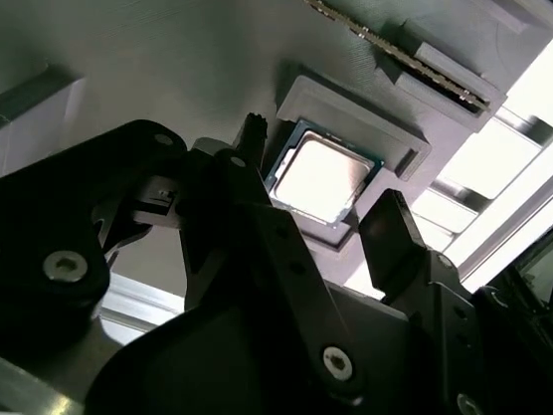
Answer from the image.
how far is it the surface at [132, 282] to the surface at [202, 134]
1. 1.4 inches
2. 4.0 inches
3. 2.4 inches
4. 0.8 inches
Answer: 2
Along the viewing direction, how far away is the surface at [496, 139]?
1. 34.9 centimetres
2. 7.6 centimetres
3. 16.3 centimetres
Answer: 3
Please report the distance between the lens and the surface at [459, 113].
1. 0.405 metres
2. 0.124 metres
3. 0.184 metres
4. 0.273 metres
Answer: 2
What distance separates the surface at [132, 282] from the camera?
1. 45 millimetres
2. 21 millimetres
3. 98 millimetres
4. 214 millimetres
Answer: 4
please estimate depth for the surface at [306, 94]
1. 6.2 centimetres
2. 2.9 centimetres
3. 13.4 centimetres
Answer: 3
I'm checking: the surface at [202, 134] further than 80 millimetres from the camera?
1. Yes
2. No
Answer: 1
